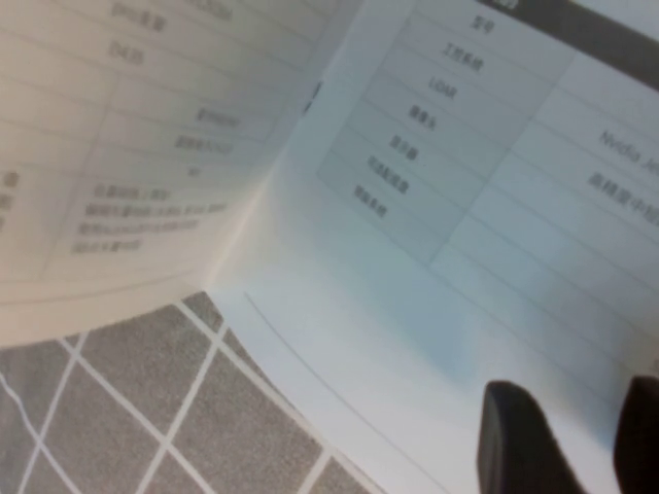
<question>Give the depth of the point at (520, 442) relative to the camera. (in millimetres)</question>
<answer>91 millimetres.</answer>
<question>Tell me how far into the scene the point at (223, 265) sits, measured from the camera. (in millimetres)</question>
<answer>176 millimetres.</answer>
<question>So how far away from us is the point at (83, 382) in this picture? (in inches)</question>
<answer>8.5 inches.</answer>
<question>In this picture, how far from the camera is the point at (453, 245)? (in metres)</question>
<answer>0.138 metres.</answer>
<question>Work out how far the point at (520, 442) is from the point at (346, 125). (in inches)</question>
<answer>3.5 inches.</answer>
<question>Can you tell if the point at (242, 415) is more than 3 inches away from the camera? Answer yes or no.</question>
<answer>Yes.</answer>
